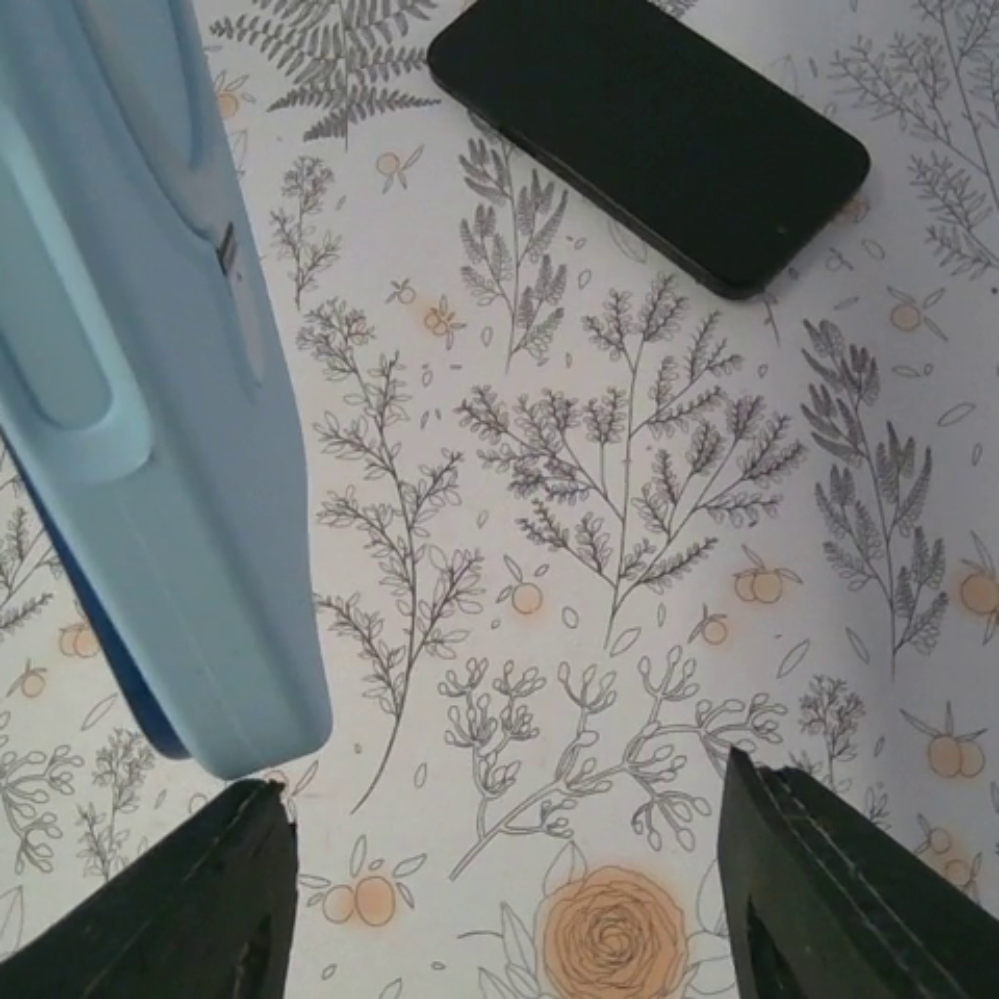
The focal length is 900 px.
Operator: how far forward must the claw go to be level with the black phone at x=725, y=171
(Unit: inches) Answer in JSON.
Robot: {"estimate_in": 9.4}
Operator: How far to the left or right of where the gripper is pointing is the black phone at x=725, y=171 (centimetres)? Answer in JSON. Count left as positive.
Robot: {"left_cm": -6.3}
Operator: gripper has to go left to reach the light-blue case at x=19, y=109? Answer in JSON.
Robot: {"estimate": true}
